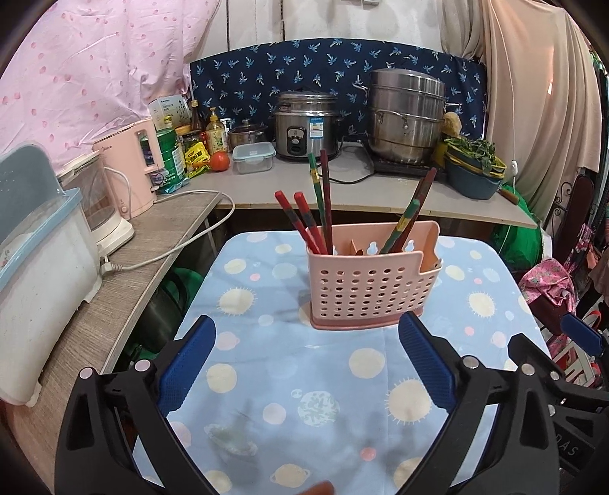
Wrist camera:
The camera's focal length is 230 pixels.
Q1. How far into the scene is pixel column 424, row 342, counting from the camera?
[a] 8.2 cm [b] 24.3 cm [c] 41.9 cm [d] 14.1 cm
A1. [a]

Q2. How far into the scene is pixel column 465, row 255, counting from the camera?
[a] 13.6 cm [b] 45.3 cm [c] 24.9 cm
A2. [b]

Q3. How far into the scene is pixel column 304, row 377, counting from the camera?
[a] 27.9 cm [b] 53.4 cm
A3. [a]

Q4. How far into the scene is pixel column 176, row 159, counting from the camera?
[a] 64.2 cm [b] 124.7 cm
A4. [a]

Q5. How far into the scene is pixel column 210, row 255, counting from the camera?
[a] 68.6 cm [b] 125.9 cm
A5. [a]

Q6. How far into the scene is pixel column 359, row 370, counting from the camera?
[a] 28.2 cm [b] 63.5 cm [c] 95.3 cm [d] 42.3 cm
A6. [a]

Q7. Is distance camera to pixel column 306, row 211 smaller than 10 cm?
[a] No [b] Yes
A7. [a]

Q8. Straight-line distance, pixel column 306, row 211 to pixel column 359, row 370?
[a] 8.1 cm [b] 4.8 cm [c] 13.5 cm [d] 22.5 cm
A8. [d]

